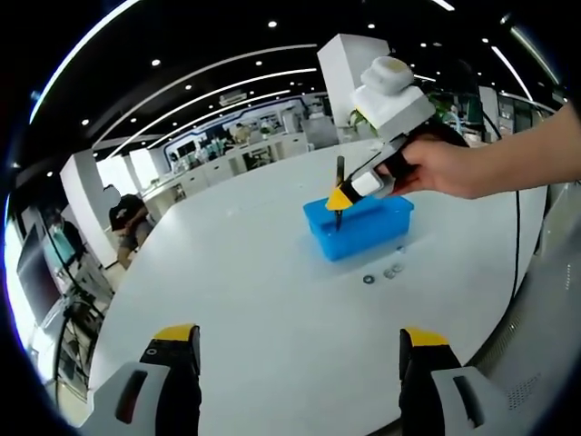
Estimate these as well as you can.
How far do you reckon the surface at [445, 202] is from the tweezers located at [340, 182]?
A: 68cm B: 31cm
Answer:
B
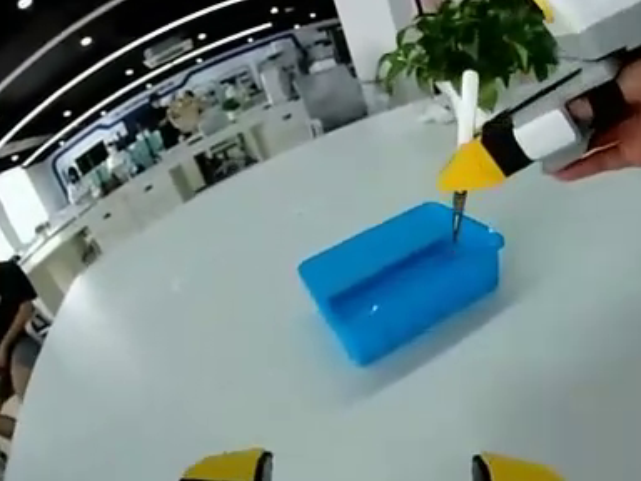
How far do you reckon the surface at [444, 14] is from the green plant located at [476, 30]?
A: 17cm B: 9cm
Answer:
B
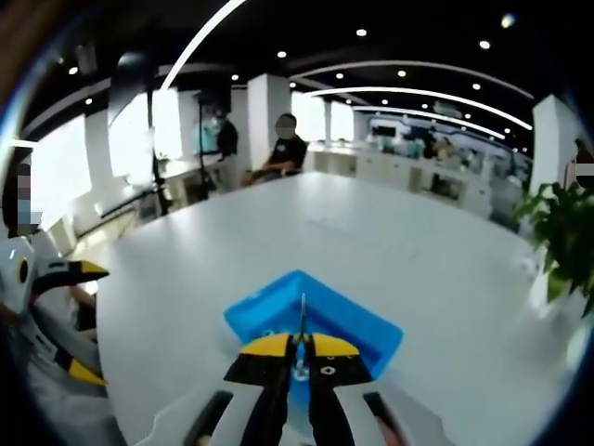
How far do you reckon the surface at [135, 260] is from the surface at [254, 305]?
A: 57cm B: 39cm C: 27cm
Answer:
B
